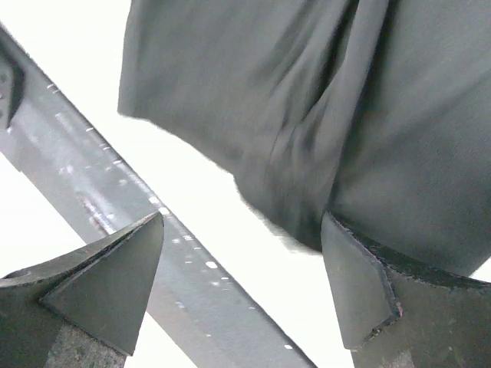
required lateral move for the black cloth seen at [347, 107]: right
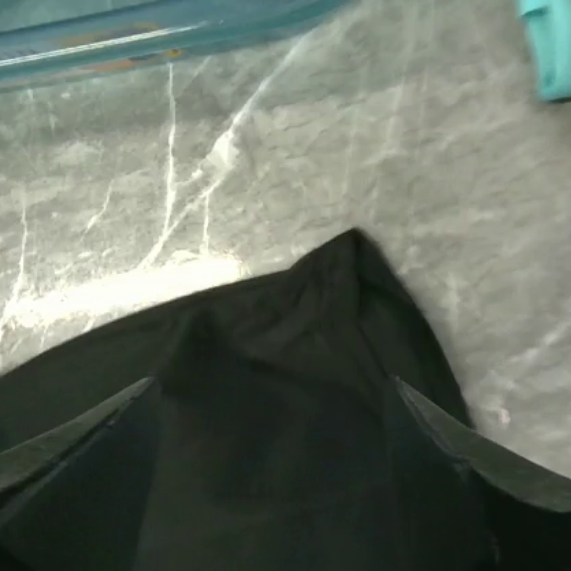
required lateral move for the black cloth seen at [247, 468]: left
